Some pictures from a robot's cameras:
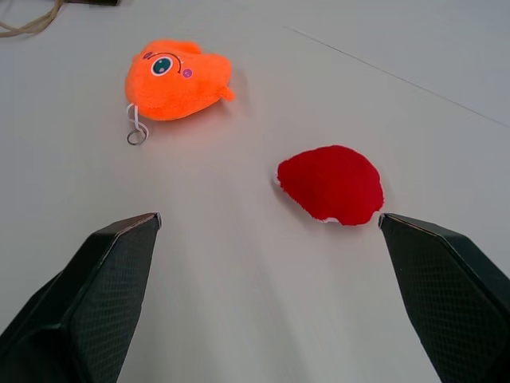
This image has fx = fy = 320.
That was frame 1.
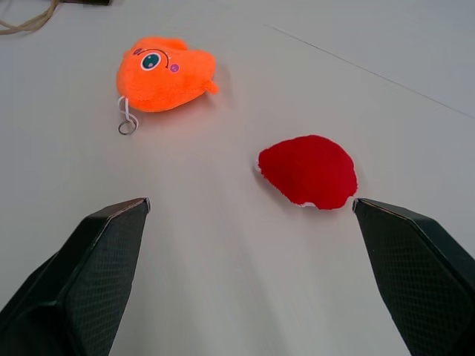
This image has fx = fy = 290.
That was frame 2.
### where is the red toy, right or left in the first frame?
right

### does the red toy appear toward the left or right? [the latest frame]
right

